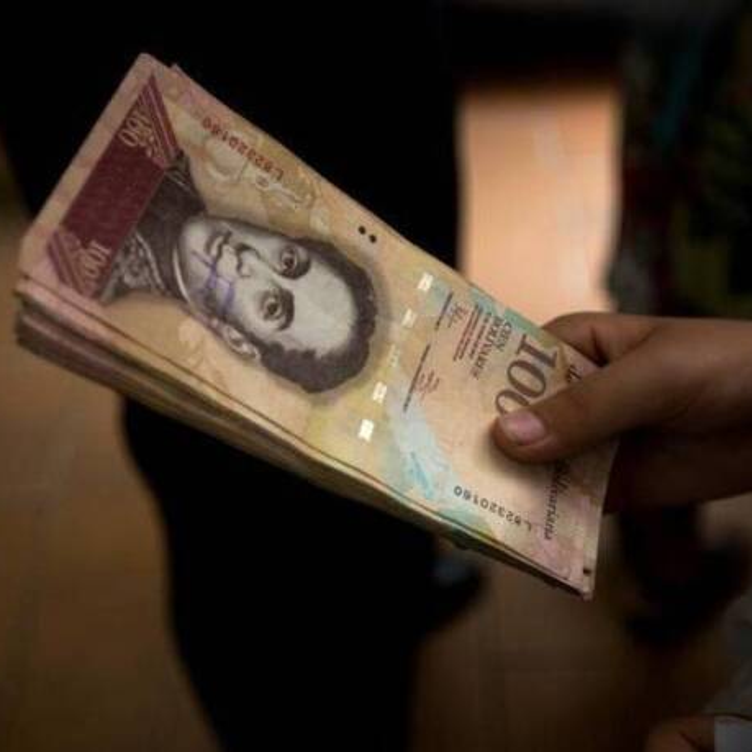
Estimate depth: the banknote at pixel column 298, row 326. 0.322 m
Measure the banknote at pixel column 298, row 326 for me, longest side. 0.152 m
